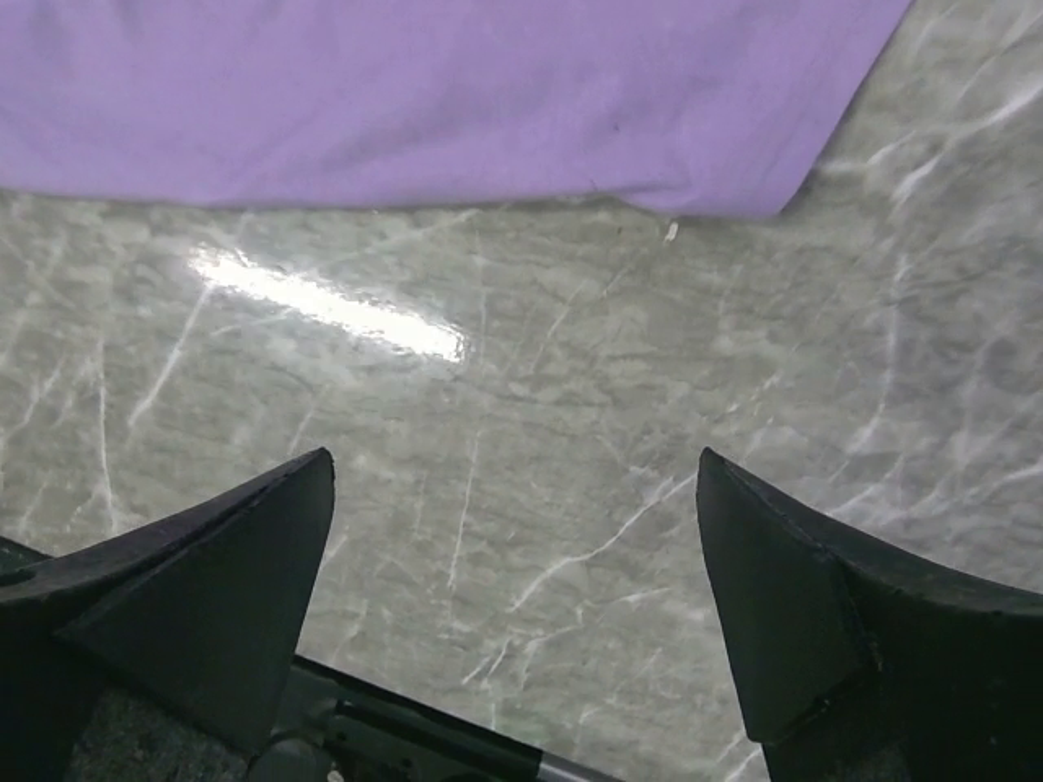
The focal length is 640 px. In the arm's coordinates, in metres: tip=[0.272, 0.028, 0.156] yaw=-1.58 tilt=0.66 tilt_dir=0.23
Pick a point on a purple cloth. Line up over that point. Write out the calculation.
Purple cloth: at (678, 106)
Going straight down, the gripper lands at: (584, 356)
Offset right in the picture ≈ 0.037 m
Offset up in the picture ≈ 0.102 m
Picture right, in the arm's axes = (cos(yaw), sin(yaw)) = (cos(-1.58), sin(-1.58)) = (-0.009, -1.000)
Picture up, in the arm's axes = (-sin(yaw), cos(yaw)) = (1.000, -0.009)
Move = offset right × picture right + offset up × picture up = 0.037 × (-0.009, -1.000) + 0.102 × (1.000, -0.009) = (0.102, -0.038) m
Goal = tip + move = (0.272, 0.028) + (0.102, -0.038) = (0.374, -0.010) m
Length of the move = √(0.102² + (-0.038)²) = 0.109 m
Lined up to begin with (within 0.02 m)? 0.109 ≥ 0.02, so no
